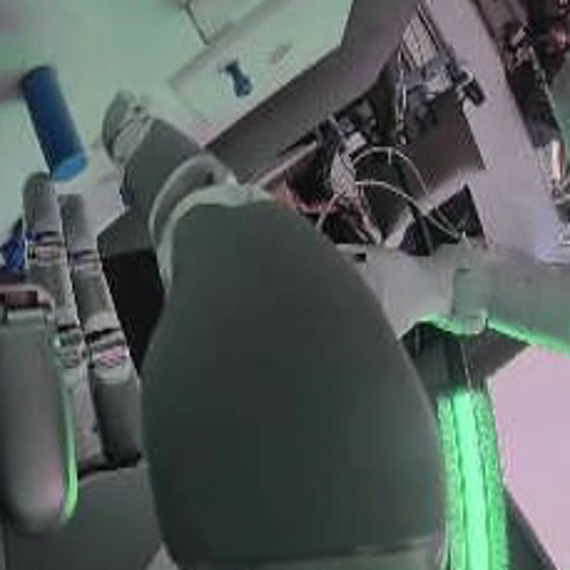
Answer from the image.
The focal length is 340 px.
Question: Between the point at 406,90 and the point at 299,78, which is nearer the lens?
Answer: the point at 299,78

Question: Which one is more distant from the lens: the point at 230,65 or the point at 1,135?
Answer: the point at 230,65

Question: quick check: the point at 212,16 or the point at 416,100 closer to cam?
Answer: the point at 212,16

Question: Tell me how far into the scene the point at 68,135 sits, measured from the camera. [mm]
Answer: about 101 mm

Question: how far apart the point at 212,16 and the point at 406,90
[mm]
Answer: about 1605 mm

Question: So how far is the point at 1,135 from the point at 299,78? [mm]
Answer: about 326 mm

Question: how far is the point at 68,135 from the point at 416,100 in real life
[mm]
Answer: about 1694 mm

